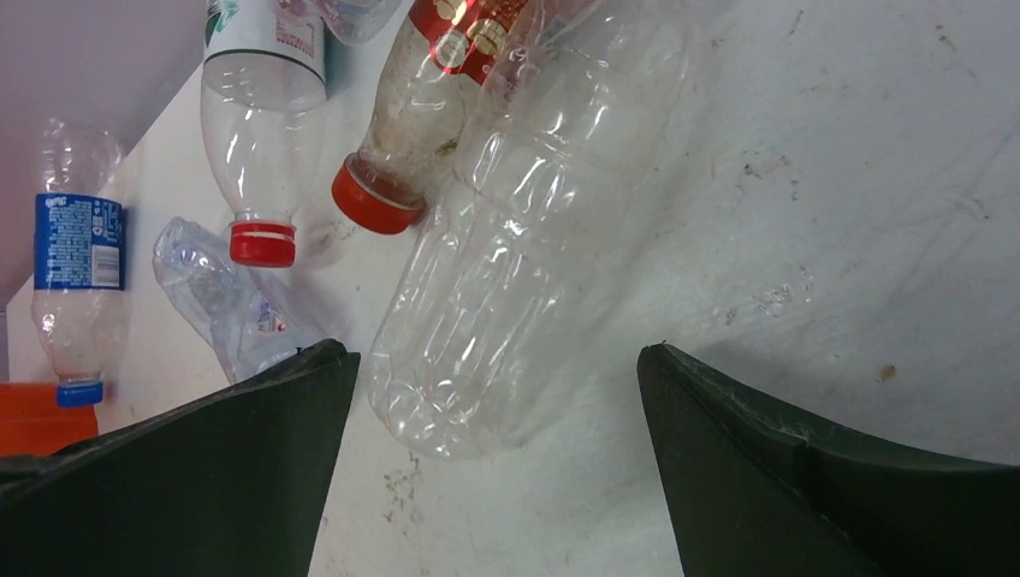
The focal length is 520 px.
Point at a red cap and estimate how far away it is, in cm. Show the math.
Position in the image: (264, 249)
Edges: (262, 221), (262, 267)
Size in pixels = 267 - 221 = 46 px
Real size ~ 2.3 cm
Depth = focal length * real size / size in pixels = 520 * 2.3 / 46 = 26.0 cm
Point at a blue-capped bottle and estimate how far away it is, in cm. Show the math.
Position in the image: (79, 301)
Edges: (79, 128), (79, 405)
Size in pixels = 405 - 128 = 277 px
Real size ~ 22.8 cm
Depth = focal length * real size / size in pixels = 520 * 22.8 / 277 = 42.8 cm
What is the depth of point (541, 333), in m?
0.211
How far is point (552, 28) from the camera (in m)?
0.185
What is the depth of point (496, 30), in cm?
18.5
